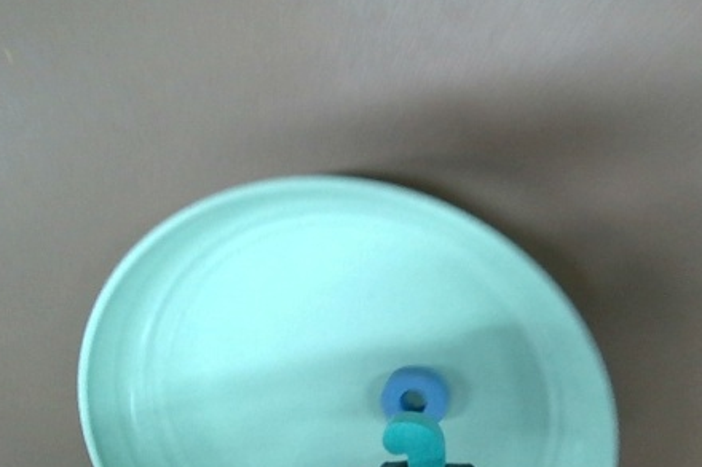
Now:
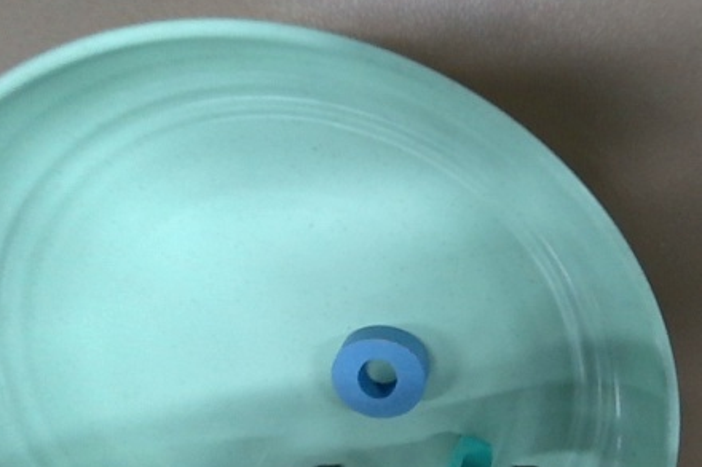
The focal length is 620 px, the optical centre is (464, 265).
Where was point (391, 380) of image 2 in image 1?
[422, 404]
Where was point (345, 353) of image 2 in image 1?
[391, 384]
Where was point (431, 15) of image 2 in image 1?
[458, 164]
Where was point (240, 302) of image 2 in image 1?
[320, 346]
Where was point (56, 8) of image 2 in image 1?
[214, 152]
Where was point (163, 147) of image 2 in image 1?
[280, 245]
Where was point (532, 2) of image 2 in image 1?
[524, 158]
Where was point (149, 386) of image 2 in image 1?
[251, 403]
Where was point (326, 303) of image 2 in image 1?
[379, 350]
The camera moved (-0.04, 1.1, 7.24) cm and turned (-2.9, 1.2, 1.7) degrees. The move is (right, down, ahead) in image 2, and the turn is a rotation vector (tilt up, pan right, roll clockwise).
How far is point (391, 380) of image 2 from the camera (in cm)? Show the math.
In image 1: (422, 404)
Lens distortion: small
Corrected for the turn = (422, 404) rotated by (2.9, -1.2, -1.7) degrees = (413, 373)
Parallax in x = 413 - 391 = 22 px
Pixels from centre = 413 - 464 = -51 px
Depth = (focal length * move right - pixels from centre * move ahead) / parallax = (620 * (-0.04) - (-51) * 7.24) / 22 = (-24.8 - (-369.24)) / 22 = 344.44 / 22 = 15.7 cm
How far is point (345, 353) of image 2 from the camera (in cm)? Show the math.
In image 1: (391, 384)
Lens distortion: small
Corrected for the turn = (391, 384) rotated by (2.9, -1.2, -1.7) degrees = (382, 354)
Parallax in x = 382 - 345 = 37 px
Pixels from centre = 382 - 464 = -82 px
Depth = (focal length * move right - pixels from centre * move ahead) / parallax = (620 * (-0.04) - (-82) * 7.24) / 37 = (-24.8 - (-593.68)) / 37 = 568.88 / 37 = 15.4 cm
